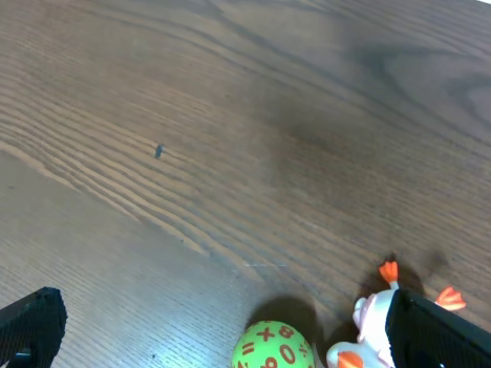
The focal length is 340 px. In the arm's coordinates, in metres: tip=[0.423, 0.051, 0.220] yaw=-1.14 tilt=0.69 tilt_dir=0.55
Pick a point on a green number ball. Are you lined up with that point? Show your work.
Green number ball: pixel (275, 352)
Going straight down, the gripper lands at: (242, 279)
Error right in the picture ≈ 0.026 m
Error up in the picture ≈ -0.051 m
Picture right, in the arm's axes = (cos(yaw), sin(yaw)) = (cos(-1.14), sin(-1.14)) = (0.418, -0.909)
Picture up, in the arm's axes = (-sin(yaw), cos(yaw)) = (0.909, 0.418)
Move = error right × picture right + error up × picture up = 0.026 × (0.418, -0.909) + (-0.051) × (0.909, 0.418) = (-0.035, -0.045) m
Target = tip + move = (0.423, 0.051) + (-0.035, -0.045) = (0.388, 0.006) m
Length of the move = √((-0.035)² + (-0.045)²) = 0.057 m
Lined up (within 0.02 m)? 0.057 ≥ 0.02, so no
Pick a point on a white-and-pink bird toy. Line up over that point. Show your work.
White-and-pink bird toy: pixel (369, 328)
Going straight down, the gripper lands at: (242, 279)
Error right in the picture ≈ 0.100 m
Error up in the picture ≈ -0.035 m
Picture right, in the arm's axes = (cos(yaw), sin(yaw)) = (cos(-1.14), sin(-1.14)) = (0.418, -0.909)
Picture up, in the arm's axes = (-sin(yaw), cos(yaw)) = (0.909, 0.418)
Move = error right × picture right + error up × picture up = 0.100 × (0.418, -0.909) + (-0.035) × (0.909, 0.418) = (0.010, -0.106) m
Target = tip + move = (0.423, 0.051) + (0.010, -0.106) = (0.433, -0.055) m
Length of the move = √(0.010² + (-0.106)²) = 0.106 m
Lined up before moving (within 0.02 m)? 0.106 ≥ 0.02, so no
